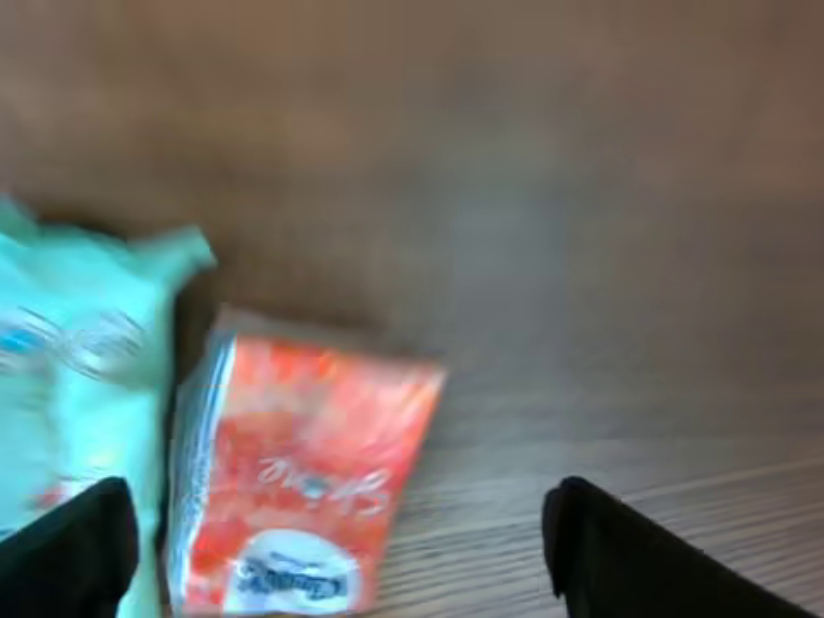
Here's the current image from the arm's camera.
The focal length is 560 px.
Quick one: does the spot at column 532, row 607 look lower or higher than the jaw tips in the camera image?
lower
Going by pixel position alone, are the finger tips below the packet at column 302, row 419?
yes
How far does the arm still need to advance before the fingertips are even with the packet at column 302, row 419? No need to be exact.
approx. 0.03 meters
